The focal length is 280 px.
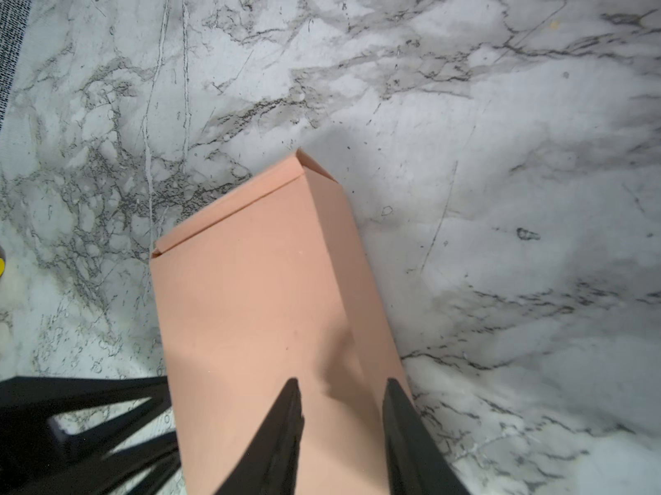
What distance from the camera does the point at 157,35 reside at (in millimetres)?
262

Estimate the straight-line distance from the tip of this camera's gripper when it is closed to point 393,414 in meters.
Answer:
0.024

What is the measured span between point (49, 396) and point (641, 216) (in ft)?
0.890

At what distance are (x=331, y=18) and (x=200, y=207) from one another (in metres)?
0.152

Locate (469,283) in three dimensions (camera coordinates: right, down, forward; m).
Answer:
(0.065, 0.015, 0.127)

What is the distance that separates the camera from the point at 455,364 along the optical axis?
0.127 m

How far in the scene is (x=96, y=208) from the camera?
0.282 meters

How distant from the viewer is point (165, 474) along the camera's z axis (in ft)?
0.500

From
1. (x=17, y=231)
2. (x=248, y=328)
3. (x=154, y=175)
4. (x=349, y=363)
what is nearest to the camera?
(x=349, y=363)

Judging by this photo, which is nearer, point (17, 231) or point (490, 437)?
point (490, 437)

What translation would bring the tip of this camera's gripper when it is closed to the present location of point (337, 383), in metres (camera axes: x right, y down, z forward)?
(-0.001, 0.001, 0.011)

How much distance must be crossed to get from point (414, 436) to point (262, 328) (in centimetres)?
7.4

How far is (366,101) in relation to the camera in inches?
6.23

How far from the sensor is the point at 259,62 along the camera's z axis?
19.9 centimetres

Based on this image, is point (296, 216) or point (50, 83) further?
point (50, 83)

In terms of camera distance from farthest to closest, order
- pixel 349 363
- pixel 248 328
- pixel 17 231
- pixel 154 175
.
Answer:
pixel 17 231
pixel 154 175
pixel 248 328
pixel 349 363

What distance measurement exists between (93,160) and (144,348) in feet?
0.639

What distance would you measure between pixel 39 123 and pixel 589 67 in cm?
54.3

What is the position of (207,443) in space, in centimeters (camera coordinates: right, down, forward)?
(-5.6, 8.3, 13.2)

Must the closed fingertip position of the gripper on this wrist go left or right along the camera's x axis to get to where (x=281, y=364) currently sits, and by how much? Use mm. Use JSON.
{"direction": "left", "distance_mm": 23}

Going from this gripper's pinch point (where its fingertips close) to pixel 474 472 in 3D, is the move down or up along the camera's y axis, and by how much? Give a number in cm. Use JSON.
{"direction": "down", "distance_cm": 4.4}

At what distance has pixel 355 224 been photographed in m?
0.155

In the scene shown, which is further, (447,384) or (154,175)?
(154,175)

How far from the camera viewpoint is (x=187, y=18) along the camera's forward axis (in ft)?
0.796

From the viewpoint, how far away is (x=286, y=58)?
0.188 meters

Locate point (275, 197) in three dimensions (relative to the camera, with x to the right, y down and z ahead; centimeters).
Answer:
(-2.4, -2.1, 12.3)

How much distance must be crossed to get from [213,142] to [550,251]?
22.2 centimetres
